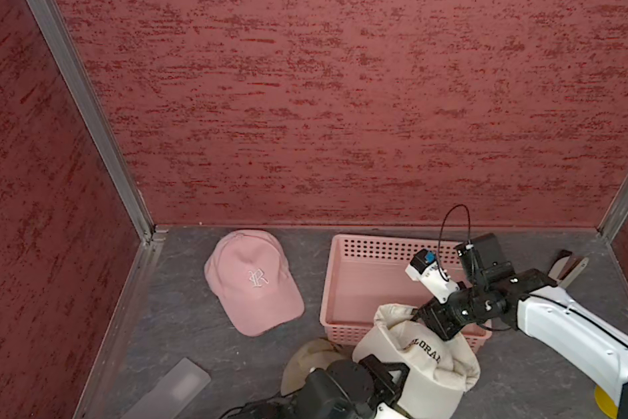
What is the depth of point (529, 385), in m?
0.97
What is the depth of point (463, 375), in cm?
76.7
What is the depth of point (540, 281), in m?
0.66
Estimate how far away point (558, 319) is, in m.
0.59
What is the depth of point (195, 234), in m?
1.22
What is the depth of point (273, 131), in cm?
105.5
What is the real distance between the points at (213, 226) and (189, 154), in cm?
21.4
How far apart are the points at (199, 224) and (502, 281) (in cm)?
87.0
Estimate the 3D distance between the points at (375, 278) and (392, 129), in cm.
33.9
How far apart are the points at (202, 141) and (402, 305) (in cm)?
58.3
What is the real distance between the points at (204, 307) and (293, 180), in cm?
36.2
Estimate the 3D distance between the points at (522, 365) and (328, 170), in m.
0.61
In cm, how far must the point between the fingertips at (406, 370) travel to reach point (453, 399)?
10.0
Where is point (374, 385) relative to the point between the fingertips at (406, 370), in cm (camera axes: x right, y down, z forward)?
-5.0, 0.2, -9.0
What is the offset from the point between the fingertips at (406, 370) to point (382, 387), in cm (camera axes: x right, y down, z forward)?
-4.1, 0.2, -9.9
